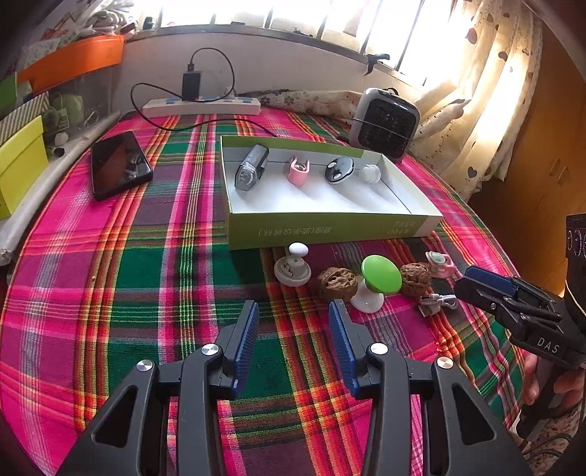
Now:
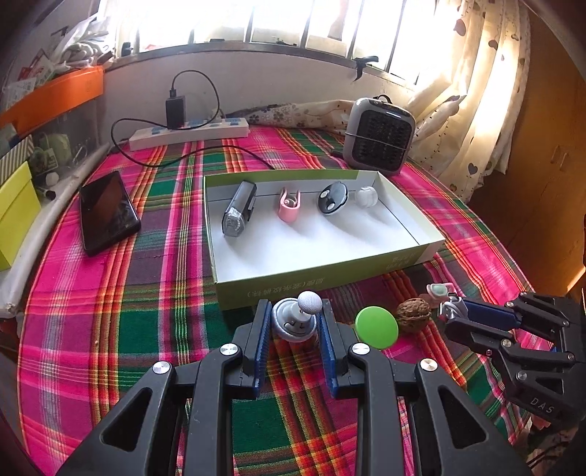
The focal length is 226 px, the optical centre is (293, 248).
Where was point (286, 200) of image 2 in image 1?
[296, 165]
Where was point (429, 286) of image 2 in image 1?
[427, 253]
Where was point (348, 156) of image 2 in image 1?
[353, 140]
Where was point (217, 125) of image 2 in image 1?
[230, 101]
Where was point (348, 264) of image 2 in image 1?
[354, 217]
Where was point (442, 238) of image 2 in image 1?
[440, 216]
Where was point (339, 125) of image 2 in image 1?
[346, 115]
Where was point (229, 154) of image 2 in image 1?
[240, 127]
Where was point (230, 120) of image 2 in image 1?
[242, 99]
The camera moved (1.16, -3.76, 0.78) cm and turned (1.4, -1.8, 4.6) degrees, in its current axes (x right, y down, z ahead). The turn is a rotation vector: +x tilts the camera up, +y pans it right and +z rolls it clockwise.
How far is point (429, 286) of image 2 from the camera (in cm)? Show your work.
Match in image 1: (427, 253)
Lens distortion: too large to triangulate
Estimated depth ≈ 18.4 cm
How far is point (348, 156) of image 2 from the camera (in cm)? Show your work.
Match in image 1: (353, 140)
Lens distortion: too large to triangulate
Estimated depth ≈ 36.5 cm
